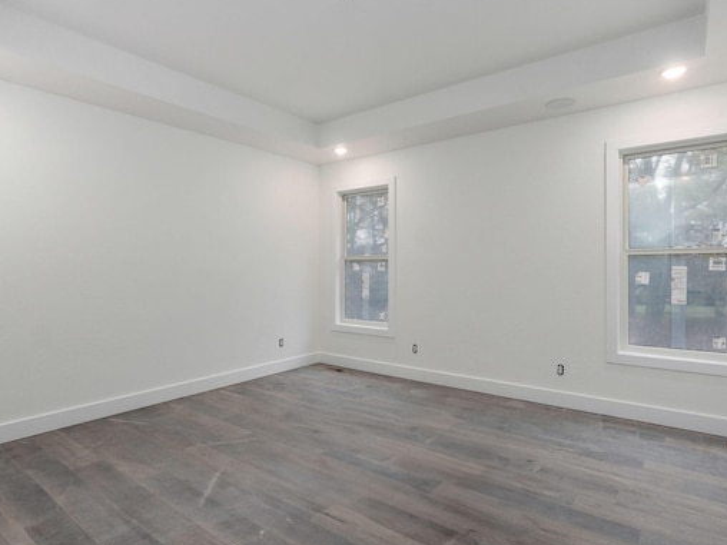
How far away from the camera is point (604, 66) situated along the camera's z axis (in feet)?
10.3

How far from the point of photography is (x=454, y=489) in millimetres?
2397

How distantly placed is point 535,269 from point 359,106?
2.43 m

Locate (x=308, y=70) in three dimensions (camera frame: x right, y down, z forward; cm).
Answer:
(-46, -172, 372)

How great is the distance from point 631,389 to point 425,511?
229 centimetres

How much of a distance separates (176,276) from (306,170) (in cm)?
218

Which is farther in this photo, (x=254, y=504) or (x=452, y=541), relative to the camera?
(x=254, y=504)

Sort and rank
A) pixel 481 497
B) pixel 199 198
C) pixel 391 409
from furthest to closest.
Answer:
pixel 199 198
pixel 391 409
pixel 481 497

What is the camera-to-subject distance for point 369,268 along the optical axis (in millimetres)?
5446

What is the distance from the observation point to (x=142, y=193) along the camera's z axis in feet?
13.4

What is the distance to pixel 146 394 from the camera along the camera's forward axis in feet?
13.4

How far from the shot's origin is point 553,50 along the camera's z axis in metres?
3.27

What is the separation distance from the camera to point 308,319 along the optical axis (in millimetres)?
5680

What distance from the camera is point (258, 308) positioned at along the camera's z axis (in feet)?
16.7

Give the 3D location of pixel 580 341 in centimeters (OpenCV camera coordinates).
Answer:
(191, 60, 370)

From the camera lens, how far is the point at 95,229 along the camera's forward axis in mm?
3806

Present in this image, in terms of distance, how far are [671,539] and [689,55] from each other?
9.64 feet

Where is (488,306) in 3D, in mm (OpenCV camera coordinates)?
(1258, 344, 4259)

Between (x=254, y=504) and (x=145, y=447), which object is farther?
(x=145, y=447)

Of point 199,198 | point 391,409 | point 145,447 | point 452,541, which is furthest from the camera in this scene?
point 199,198

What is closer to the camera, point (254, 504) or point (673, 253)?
point (254, 504)

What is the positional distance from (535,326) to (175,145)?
386 centimetres

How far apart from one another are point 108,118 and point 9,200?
3.37 feet
